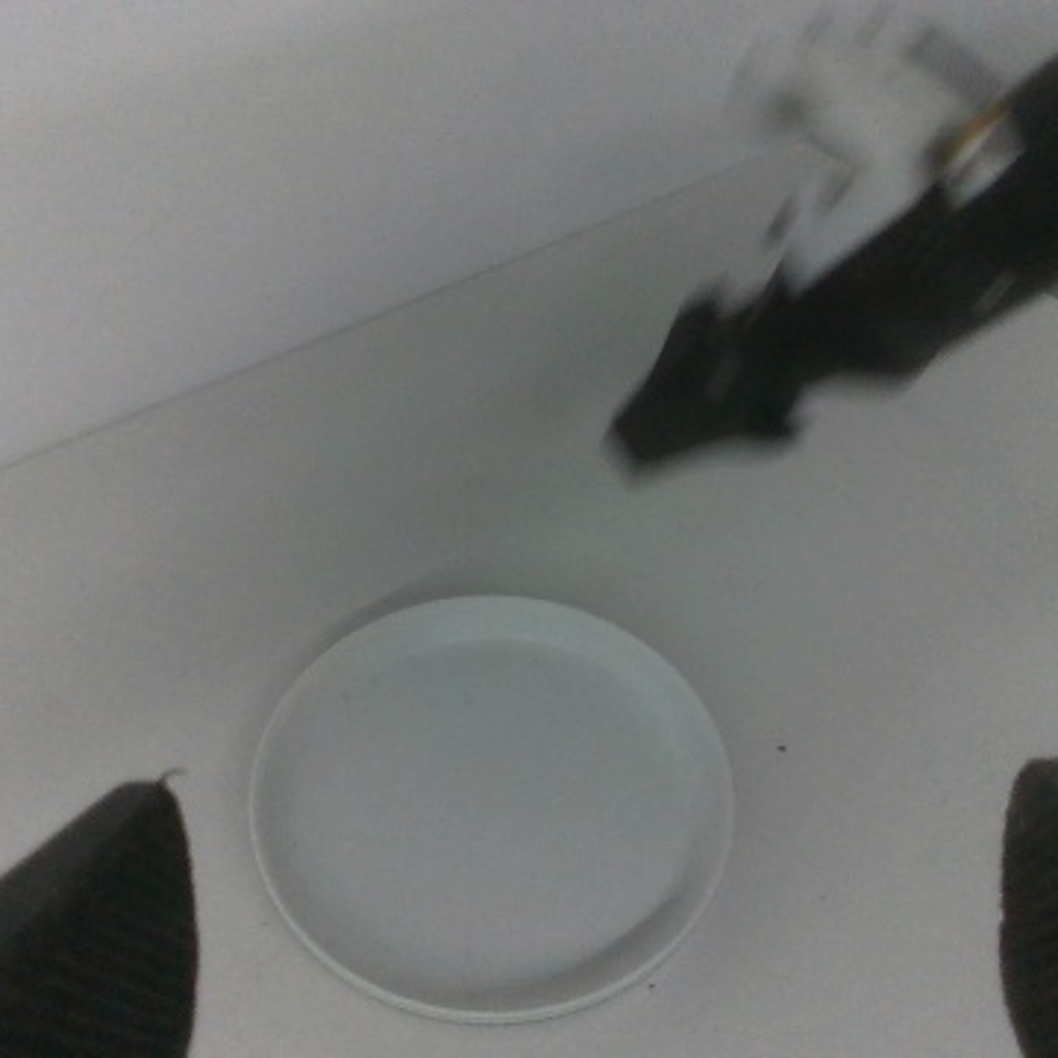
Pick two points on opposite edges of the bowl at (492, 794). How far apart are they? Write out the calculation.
Real span ≈ 19.3 cm
Edges: (251, 809), (733, 809)
Span in the image = 733 - 251 = 482 px
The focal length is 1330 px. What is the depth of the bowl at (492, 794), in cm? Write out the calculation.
Depth = focal length · real span / span in the image = 1330 · 19.3 / 482 = 53.3 cm
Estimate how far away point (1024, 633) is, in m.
0.62
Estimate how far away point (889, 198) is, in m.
0.38
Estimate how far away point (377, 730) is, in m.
0.57
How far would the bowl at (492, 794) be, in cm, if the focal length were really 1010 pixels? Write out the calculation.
Depth = focal length · real span / span in the image = 1010 · 19.3 / 482 = 40.4 cm
